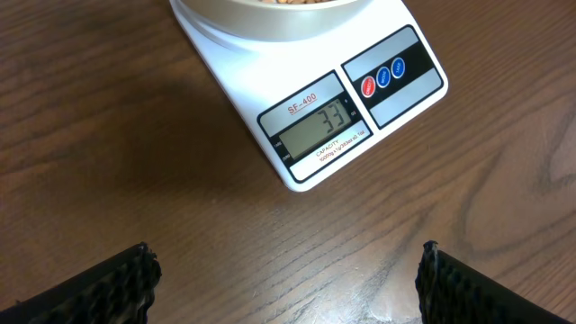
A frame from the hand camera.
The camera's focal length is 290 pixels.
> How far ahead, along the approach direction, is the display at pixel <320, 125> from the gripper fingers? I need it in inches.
5.0 inches
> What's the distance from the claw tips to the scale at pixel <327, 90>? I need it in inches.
5.7 inches
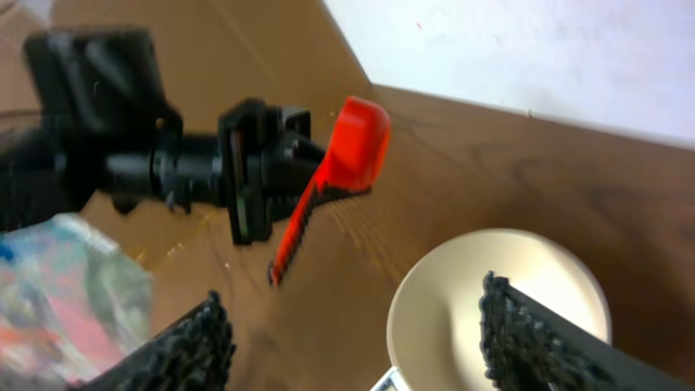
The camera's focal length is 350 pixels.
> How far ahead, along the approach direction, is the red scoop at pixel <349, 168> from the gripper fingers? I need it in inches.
5.4 inches
